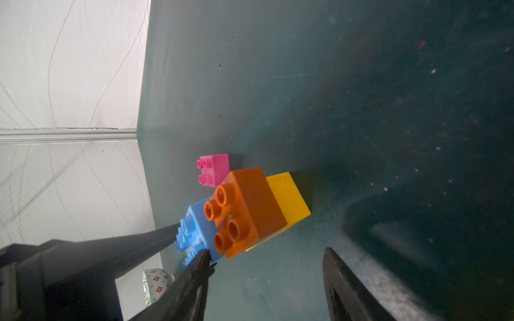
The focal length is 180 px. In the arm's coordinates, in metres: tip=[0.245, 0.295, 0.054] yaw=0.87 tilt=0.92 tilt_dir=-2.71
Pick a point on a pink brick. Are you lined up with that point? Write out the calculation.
Pink brick: pixel (213, 164)
Going straight down, the gripper lands at: (311, 231)
Gap right in the image ≈ -0.107 m
Gap up in the image ≈ 0.033 m
Image right, in the arm's axes = (cos(yaw), sin(yaw)) = (cos(0.87), sin(0.87)) = (0.645, 0.764)
Image up, in the arm's axes = (-sin(yaw), cos(yaw)) = (-0.764, 0.645)
Move = gap right · image right + gap up · image up = -0.107 · (0.645, 0.764) + 0.033 · (-0.764, 0.645) = (-0.094, -0.060) m
New position = tip + move = (0.245, 0.295) + (-0.094, -0.060) = (0.151, 0.235) m
Length of the move = √((-0.094)² + (-0.060)²) = 0.112 m
Lined up (within 0.02 m)? 0.112 ≥ 0.02, so no
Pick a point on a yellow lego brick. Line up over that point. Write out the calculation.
Yellow lego brick: pixel (295, 210)
Going straight down, the gripper lands at: (311, 231)
Gap right in the image ≈ -0.005 m
Gap up in the image ≈ 0.017 m
Image right, in the arm's axes = (cos(yaw), sin(yaw)) = (cos(0.87), sin(0.87)) = (0.645, 0.764)
Image up, in the arm's axes = (-sin(yaw), cos(yaw)) = (-0.764, 0.645)
Move = gap right · image right + gap up · image up = -0.005 · (0.645, 0.764) + 0.017 · (-0.764, 0.645) = (-0.016, 0.007) m
New position = tip + move = (0.245, 0.295) + (-0.016, 0.007) = (0.229, 0.302) m
Length of the move = √((-0.016)² + 0.007²) = 0.017 m
Lined up already (within 0.02 m)? 0.017 < 0.02, so yes
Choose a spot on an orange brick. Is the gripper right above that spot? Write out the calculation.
Orange brick: pixel (241, 207)
Going straight down, the gripper lands at: (311, 231)
Gap right in the image ≈ 0.001 m
Gap up in the image ≈ 0.031 m
Image right, in the arm's axes = (cos(yaw), sin(yaw)) = (cos(0.87), sin(0.87)) = (0.645, 0.764)
Image up, in the arm's axes = (-sin(yaw), cos(yaw)) = (-0.764, 0.645)
Move = gap right · image right + gap up · image up = 0.001 · (0.645, 0.764) + 0.031 · (-0.764, 0.645) = (-0.023, 0.021) m
New position = tip + move = (0.245, 0.295) + (-0.023, 0.021) = (0.222, 0.316) m
Length of the move = √((-0.023)² + 0.021²) = 0.031 m
Lined up (within 0.02 m)? 0.031 ≥ 0.02, so no
